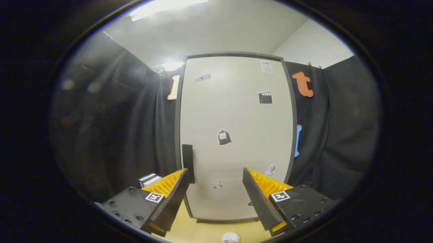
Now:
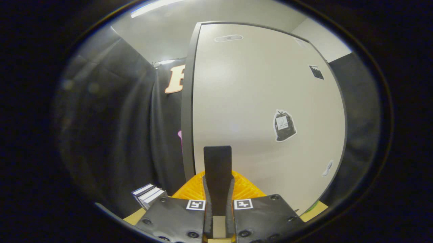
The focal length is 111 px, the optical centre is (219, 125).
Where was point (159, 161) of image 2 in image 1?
[161, 155]
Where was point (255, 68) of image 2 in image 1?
[212, 103]
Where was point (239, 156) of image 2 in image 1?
[199, 150]
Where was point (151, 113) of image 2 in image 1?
[156, 116]
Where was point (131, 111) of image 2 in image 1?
[139, 114]
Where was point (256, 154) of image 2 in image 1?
[208, 149]
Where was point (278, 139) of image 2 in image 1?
[220, 144]
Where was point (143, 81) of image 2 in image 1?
[149, 88]
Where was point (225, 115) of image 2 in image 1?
[194, 130]
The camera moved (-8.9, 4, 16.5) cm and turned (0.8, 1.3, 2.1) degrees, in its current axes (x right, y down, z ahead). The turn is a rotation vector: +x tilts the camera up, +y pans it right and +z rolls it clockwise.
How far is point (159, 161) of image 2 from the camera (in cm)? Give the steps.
Same point in image 1: (161, 155)
Lens distortion: too large to triangulate
Estimated depth ≈ 71.2 cm
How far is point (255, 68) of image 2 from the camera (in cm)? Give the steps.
Same point in image 1: (212, 103)
Lens distortion: too large to triangulate
Estimated depth ≈ 15.3 cm
